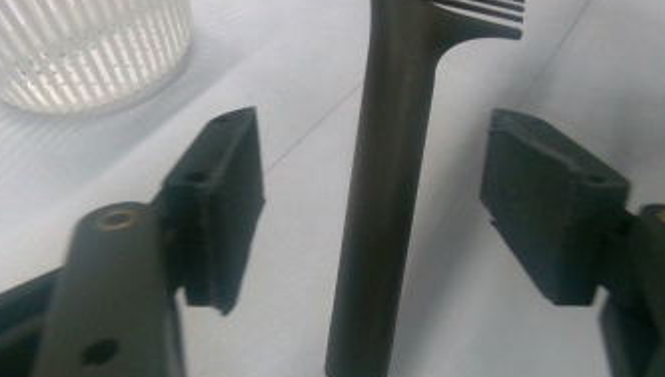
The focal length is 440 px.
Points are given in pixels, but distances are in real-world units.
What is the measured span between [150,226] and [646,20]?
1.414ft

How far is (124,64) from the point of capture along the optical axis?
0.24 m

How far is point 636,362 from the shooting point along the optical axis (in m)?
0.06

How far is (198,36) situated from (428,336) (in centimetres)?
24.1

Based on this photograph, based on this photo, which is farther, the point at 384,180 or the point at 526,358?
the point at 526,358

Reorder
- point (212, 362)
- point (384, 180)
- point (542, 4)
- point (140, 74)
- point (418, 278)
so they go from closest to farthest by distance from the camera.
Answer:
point (384, 180) < point (212, 362) < point (418, 278) < point (140, 74) < point (542, 4)

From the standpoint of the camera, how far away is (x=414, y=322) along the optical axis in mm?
197

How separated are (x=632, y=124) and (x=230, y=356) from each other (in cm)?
28.5

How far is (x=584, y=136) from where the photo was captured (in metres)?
0.27

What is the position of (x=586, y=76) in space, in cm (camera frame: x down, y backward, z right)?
(-8.1, -30.6, 18.4)

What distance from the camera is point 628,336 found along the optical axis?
67mm

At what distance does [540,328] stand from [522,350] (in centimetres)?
1.5

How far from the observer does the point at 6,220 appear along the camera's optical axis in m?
0.21

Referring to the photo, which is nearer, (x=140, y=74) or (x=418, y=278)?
(x=418, y=278)

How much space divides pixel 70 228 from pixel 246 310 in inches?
3.80

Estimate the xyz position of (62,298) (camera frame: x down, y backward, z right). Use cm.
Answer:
(1.6, -6.3, -3.8)

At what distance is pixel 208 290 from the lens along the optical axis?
0.09 meters

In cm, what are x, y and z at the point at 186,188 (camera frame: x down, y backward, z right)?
(0.0, -8.0, -2.6)

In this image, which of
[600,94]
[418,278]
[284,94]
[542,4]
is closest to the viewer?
[418,278]

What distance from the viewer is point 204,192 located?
0.08 m

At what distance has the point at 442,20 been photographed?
0.10 meters

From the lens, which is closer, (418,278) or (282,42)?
(418,278)

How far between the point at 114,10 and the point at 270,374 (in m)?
0.19
